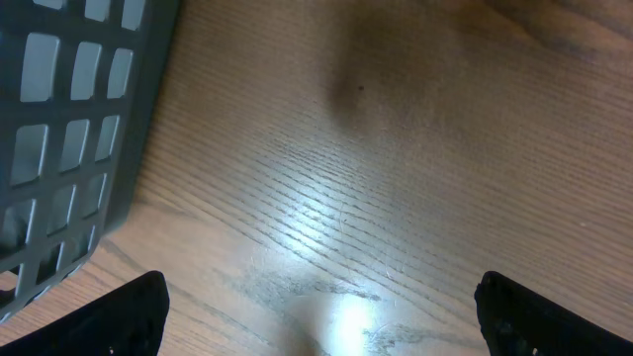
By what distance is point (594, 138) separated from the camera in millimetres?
179

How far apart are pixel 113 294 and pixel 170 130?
166 millimetres

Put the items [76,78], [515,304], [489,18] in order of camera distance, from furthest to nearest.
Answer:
[489,18] → [76,78] → [515,304]

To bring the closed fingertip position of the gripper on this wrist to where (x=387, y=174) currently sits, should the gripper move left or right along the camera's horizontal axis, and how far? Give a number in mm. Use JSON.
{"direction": "right", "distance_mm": 44}

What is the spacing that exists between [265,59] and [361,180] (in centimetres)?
9.7

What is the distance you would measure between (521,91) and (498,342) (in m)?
0.152

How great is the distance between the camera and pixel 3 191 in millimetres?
123

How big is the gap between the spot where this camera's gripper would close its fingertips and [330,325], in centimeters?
16.0

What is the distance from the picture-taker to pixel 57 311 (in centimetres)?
28.2

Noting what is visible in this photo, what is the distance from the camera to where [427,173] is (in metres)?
0.200

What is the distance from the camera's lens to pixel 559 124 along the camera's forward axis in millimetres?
181

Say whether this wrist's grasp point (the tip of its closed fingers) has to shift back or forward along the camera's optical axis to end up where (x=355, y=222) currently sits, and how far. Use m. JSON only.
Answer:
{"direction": "forward", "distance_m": 0.120}

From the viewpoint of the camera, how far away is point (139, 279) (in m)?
0.087

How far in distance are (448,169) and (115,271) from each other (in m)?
0.267

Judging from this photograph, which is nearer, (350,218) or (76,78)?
(76,78)

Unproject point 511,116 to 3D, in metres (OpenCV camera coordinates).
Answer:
(0.111, -0.036, 0.184)

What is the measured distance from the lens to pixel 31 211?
0.466ft

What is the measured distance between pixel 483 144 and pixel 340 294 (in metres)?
0.137

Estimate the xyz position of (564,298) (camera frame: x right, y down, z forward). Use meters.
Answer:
(0.156, 0.076, 0.202)

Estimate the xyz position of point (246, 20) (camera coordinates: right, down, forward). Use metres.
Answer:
(-0.045, -0.098, 0.198)

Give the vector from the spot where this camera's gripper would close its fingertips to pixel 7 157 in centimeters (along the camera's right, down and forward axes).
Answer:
(-11.6, -4.2, 2.4)

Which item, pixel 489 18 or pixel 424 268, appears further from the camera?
pixel 424 268

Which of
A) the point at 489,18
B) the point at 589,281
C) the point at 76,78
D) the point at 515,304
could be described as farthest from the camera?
the point at 589,281

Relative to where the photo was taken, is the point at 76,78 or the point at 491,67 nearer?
the point at 76,78

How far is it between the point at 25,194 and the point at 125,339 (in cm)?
9.6

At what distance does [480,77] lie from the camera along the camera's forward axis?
7.18 inches

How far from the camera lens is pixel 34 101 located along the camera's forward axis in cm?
12.3
